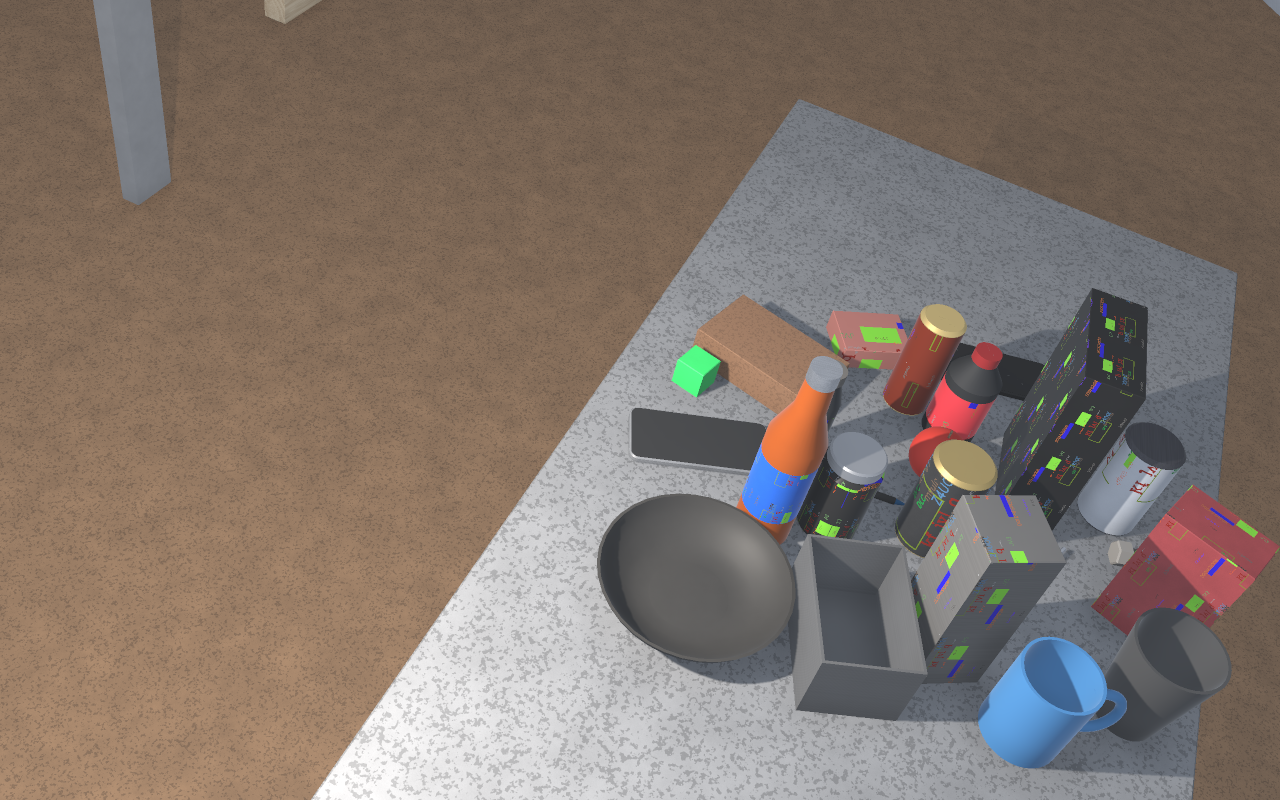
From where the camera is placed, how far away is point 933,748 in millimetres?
1084

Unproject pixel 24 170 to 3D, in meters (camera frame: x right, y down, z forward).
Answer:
(-1.354, -0.505, 2.614)

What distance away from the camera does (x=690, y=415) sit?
4.289 ft

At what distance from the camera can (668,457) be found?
49.54 inches

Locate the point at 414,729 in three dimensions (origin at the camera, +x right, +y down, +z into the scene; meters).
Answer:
(-0.190, 0.278, 1.002)

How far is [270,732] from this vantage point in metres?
1.83

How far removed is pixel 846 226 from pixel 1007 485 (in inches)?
19.37

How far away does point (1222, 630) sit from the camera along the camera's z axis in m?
2.34

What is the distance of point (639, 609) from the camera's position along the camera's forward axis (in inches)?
44.17

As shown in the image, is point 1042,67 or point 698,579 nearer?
point 698,579

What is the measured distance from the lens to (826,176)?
170.1 cm

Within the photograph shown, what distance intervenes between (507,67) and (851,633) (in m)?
2.48

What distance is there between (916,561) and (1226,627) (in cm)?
144.6

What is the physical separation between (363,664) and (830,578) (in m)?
1.04

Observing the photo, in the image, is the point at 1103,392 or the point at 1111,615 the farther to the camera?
the point at 1111,615

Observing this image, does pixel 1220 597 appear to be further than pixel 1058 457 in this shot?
No

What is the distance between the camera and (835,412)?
123.4 centimetres
